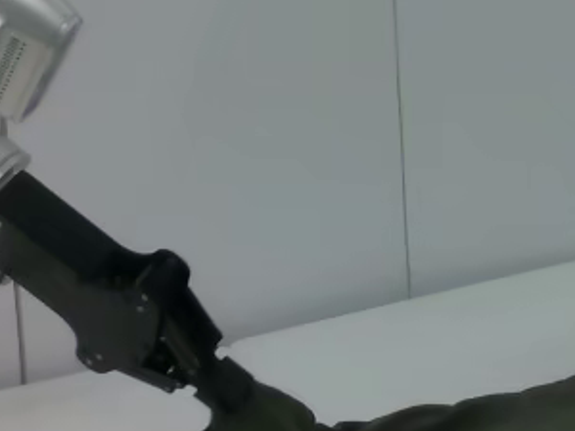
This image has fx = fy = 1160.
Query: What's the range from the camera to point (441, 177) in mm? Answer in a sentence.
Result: Point (441, 177) sits about 1152 millimeters away.
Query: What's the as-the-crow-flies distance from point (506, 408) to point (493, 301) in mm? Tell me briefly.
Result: 360 millimeters
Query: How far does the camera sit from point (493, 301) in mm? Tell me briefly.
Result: Estimated at 1076 millimeters.
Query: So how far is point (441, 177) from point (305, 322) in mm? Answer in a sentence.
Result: It comes to 208 millimeters.
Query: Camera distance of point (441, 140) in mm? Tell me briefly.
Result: Roughly 1148 millimeters.
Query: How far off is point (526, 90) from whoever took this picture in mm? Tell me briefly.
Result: 1200 millimeters from the camera.
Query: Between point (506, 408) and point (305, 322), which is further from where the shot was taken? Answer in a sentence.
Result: Point (305, 322) is more distant.
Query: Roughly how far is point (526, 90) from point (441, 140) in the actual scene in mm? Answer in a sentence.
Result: It's about 123 millimeters.
